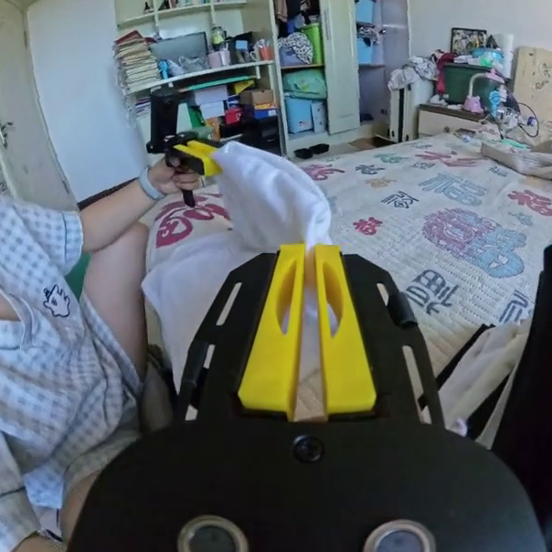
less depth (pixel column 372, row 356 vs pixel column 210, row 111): Pixel column 372, row 356.
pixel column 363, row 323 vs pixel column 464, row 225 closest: Pixel column 363, row 323.
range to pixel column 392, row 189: 57 cm.
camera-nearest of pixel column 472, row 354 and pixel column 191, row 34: Pixel column 472, row 354.
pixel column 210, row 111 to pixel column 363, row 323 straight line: 270 cm.
